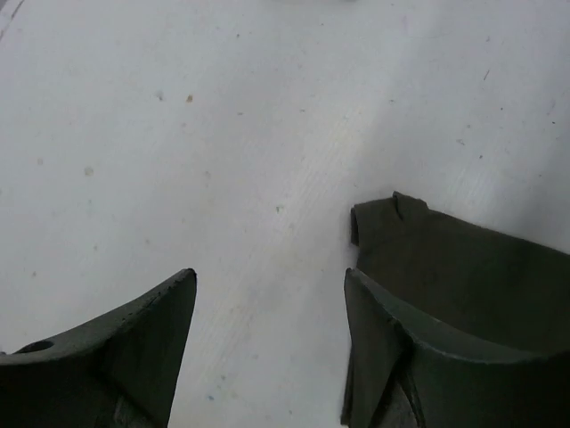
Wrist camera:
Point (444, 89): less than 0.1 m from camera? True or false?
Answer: false
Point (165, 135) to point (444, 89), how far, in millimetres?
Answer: about 240 mm
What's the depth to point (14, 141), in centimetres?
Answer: about 30.2 cm
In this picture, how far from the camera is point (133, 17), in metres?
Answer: about 0.311 m
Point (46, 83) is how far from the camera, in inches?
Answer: about 12.1 in
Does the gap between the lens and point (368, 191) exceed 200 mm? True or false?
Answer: true
